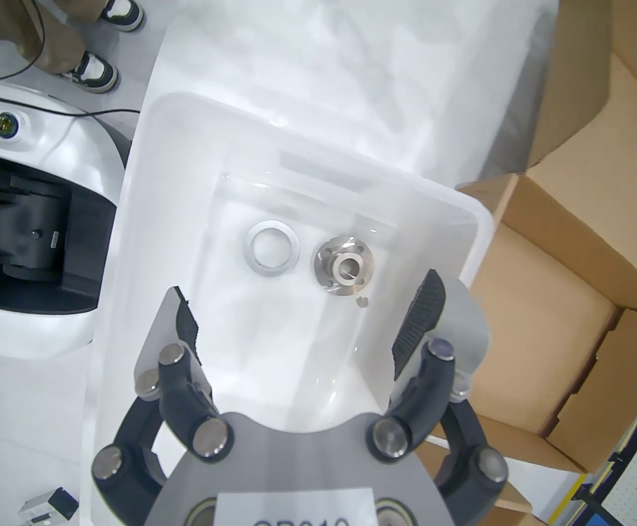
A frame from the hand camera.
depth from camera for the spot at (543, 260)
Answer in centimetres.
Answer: 25.8 centimetres
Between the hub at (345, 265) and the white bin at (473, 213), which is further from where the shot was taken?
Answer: The hub
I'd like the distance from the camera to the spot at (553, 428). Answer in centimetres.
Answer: 28.8 centimetres
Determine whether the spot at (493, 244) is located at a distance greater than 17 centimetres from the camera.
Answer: Yes
